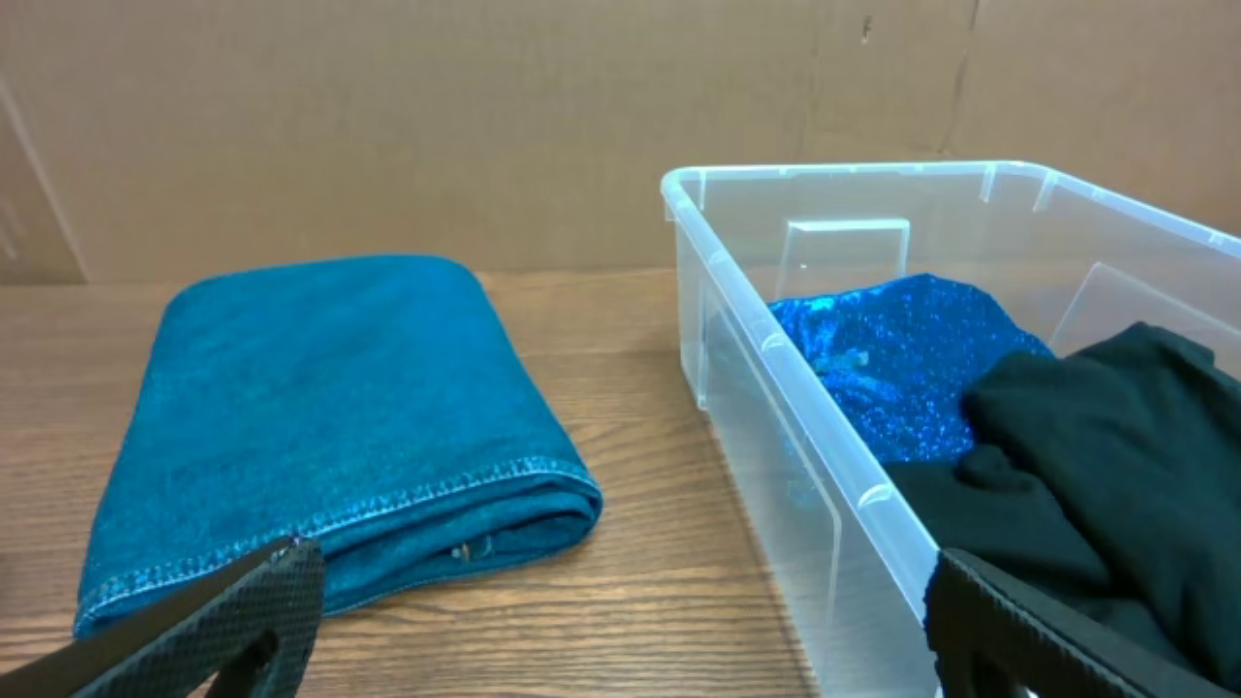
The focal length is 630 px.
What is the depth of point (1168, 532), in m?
0.22
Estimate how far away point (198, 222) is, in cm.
55.9
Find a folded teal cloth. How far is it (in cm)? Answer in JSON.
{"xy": [332, 415], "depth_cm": 31.3}
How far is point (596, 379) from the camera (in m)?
0.45
